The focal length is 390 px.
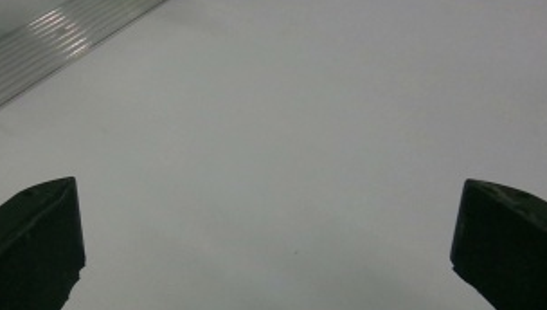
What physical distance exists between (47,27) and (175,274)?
284mm

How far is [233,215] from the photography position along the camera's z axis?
0.20 metres

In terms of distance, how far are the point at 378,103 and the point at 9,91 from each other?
0.27 meters

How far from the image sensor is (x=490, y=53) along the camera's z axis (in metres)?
0.29

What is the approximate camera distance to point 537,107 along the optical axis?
0.25 m

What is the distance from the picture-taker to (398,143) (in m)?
0.24

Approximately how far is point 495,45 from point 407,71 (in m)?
0.07

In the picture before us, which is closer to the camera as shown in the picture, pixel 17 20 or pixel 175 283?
pixel 175 283

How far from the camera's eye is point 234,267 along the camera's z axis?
0.602 ft

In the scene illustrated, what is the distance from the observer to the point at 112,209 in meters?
0.21

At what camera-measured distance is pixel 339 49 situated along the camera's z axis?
0.30 m

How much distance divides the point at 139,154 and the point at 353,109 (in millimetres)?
138

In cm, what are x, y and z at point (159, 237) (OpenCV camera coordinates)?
(-5.9, 4.2, 19.5)

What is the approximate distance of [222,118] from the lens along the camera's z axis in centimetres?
25.4

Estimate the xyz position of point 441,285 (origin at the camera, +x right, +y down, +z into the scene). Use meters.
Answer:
(0.073, 0.058, 0.178)

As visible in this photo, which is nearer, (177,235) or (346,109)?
(177,235)

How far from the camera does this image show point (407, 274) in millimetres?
182

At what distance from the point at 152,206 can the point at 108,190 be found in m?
0.03

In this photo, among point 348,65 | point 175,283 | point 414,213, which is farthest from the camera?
point 348,65

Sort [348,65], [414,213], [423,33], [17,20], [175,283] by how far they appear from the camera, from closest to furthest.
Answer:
[175,283] → [414,213] → [348,65] → [423,33] → [17,20]

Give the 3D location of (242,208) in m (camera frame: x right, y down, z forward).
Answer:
(-0.017, 0.028, 0.207)

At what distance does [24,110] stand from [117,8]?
147 mm

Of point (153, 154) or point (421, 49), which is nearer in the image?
point (153, 154)
